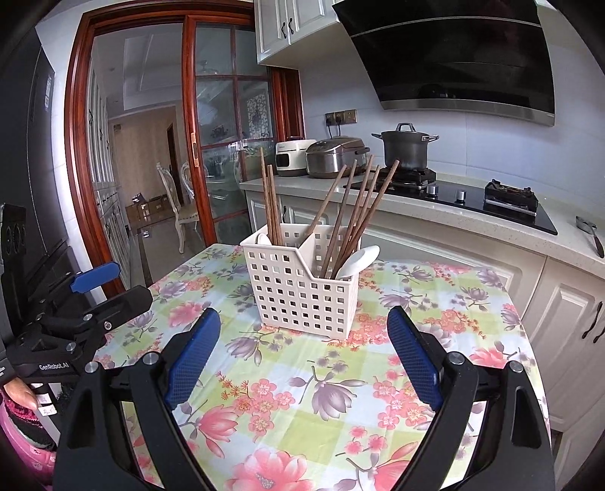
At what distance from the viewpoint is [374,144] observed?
1248 millimetres

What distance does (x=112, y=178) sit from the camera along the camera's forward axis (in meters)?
2.343

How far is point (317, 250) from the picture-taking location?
360 millimetres

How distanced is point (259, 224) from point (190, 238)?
202.6 cm

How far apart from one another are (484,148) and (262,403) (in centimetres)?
124.6

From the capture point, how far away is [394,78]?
823 millimetres

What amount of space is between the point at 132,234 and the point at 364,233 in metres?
4.515

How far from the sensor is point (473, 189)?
2.557 ft

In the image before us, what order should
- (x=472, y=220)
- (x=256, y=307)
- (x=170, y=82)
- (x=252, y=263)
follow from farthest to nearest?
(x=170, y=82)
(x=472, y=220)
(x=256, y=307)
(x=252, y=263)

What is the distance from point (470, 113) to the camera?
751 mm

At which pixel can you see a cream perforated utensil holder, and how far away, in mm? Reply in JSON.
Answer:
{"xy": [303, 287], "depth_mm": 301}

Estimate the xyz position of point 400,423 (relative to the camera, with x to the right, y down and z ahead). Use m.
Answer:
(0.107, 0.193, 0.190)

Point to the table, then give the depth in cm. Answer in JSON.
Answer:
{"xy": [321, 397], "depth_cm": 24.0}

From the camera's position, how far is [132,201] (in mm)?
4456

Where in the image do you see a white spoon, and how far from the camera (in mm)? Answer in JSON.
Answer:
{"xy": [359, 259], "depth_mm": 279}

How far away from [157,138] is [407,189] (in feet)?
19.467

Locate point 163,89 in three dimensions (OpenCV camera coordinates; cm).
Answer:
(-284.9, -325.0, 324.5)

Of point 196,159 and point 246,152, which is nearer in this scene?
point 196,159

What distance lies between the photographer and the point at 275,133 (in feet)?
5.331

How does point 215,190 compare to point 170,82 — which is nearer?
point 215,190
